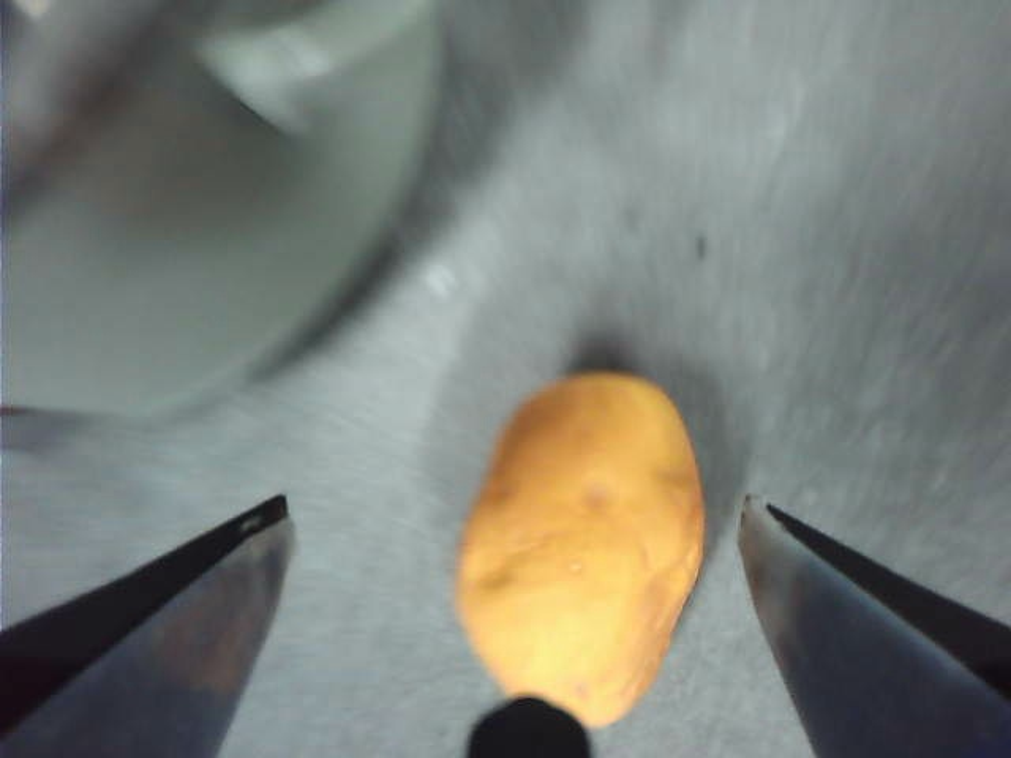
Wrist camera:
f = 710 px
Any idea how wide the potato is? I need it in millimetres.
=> 58
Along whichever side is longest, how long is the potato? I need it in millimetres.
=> 84
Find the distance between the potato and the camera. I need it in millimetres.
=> 166
